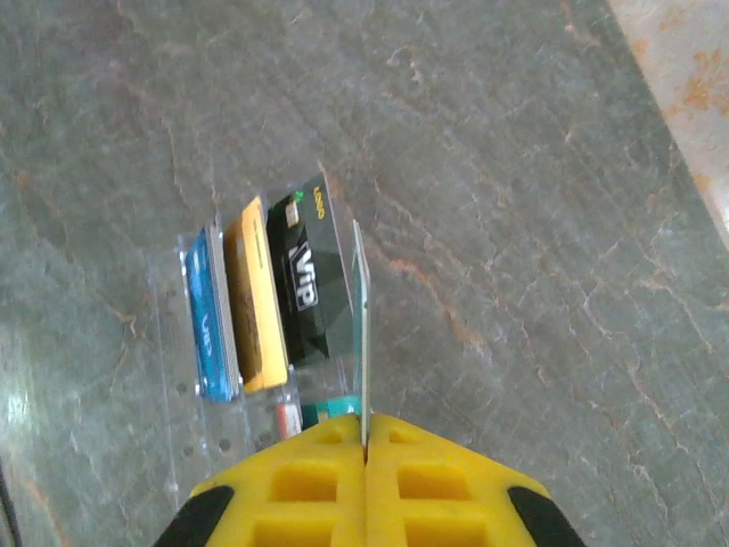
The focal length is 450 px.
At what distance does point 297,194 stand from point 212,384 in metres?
0.11

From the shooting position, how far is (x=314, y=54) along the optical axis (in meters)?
0.36

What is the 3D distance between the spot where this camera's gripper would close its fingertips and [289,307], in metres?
0.13

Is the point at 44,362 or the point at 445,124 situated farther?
the point at 445,124

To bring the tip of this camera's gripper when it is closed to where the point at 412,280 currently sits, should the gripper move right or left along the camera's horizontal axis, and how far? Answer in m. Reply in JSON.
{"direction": "right", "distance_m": 0.031}

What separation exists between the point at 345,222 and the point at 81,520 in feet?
0.79

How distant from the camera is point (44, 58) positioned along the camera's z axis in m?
0.32

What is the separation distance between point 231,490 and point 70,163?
1.055 feet

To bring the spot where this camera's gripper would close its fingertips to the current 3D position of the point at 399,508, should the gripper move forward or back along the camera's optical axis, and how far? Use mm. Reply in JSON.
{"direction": "back", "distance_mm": 34}

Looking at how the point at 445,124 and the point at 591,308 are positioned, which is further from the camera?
the point at 445,124

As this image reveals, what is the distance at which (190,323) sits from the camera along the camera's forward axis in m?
0.29

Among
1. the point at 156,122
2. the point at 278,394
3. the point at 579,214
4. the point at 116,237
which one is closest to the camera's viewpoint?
the point at 278,394

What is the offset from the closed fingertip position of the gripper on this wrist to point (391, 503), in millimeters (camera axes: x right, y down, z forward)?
(3, -4, -33)

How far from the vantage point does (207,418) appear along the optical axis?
273mm

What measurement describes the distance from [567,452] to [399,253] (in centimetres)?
17.9

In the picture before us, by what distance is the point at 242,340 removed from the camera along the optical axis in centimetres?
23.3

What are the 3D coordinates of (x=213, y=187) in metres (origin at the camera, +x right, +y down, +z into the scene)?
(-0.110, -0.058, 0.314)

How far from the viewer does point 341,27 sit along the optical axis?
368 millimetres

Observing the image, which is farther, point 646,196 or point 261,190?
point 646,196

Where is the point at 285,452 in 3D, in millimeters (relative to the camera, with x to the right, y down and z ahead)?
(-14, 30, 74)

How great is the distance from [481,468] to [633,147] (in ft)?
1.32

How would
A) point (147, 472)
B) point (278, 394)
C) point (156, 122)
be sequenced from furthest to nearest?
point (156, 122)
point (147, 472)
point (278, 394)

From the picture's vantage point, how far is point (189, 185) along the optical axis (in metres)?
0.31

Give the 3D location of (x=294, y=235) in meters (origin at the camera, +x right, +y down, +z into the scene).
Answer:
(-0.037, -0.017, 0.221)

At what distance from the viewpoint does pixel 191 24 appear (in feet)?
1.14

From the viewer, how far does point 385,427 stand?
3.27 inches

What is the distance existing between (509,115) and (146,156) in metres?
0.28
